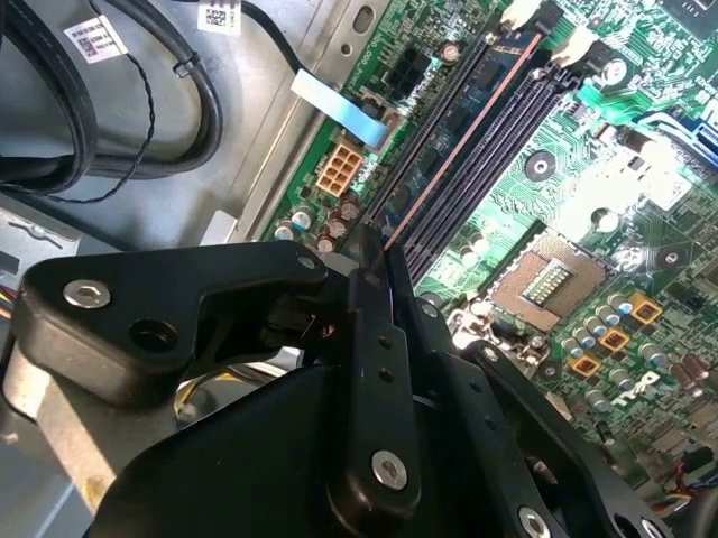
The camera is separated from the thin green ram stick located at (454, 139) by 162 millimeters.
The thin green ram stick located at (454, 139) and the spot at (226, 283) sit about 108 millimeters from each other.
Comparing the spot at (518, 202) and the spot at (508, 77), the smaller distance from the camera belongs to the spot at (508, 77).
